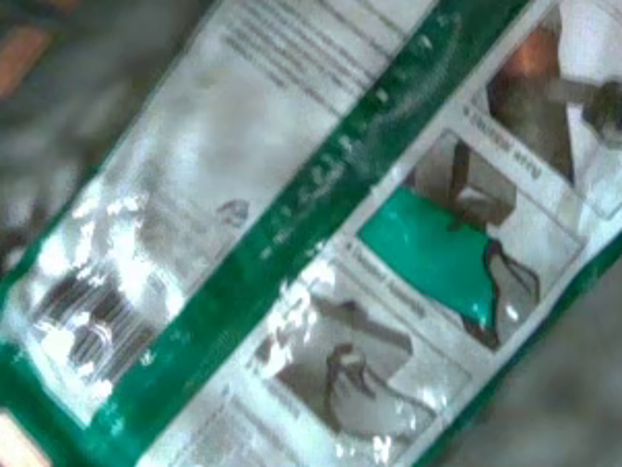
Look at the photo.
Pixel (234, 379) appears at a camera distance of 0.204 metres.
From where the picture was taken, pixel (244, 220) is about 0.196 metres away.
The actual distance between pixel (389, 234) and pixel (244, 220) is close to 0.042 metres.
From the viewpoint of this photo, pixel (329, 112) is 0.185 metres away.
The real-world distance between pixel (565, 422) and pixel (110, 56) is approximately 0.175 metres.
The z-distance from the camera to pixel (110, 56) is 0.212 metres.
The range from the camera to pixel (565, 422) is 0.188 metres.
